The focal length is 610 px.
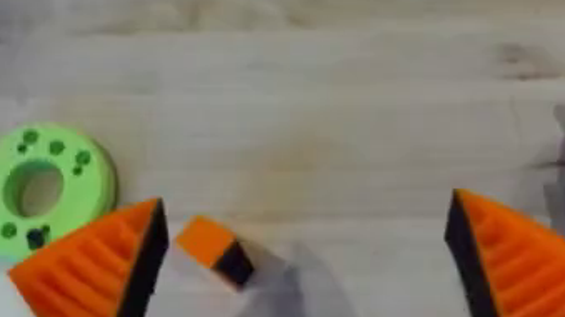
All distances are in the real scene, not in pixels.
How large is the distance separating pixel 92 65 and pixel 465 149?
10.08 inches

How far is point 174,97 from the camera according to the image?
0.41m

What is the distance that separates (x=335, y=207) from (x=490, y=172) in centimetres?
9.9

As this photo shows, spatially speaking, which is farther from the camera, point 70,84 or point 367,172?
point 70,84

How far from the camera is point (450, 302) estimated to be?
13.81 inches

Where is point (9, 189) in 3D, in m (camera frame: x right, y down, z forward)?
(-0.168, 0.019, 0.380)

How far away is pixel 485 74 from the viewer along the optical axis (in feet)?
1.31

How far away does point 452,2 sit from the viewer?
16.50 inches

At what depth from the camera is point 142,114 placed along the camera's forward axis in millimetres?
408

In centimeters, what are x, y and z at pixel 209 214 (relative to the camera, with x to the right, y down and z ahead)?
(-4.6, 3.5, 38.1)

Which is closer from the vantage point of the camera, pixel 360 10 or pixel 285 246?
pixel 285 246

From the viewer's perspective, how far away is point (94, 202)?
367mm

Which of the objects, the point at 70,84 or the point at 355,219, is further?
the point at 70,84

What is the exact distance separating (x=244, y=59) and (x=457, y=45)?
0.14 meters

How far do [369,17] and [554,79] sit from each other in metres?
0.13

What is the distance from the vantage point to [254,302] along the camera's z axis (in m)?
0.36

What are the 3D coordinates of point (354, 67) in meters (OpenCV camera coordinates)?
(0.048, -0.061, 0.408)

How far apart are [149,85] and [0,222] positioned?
12.7cm

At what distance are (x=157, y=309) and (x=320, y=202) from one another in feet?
0.39

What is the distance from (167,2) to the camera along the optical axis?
1.435 feet

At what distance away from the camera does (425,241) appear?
0.36m
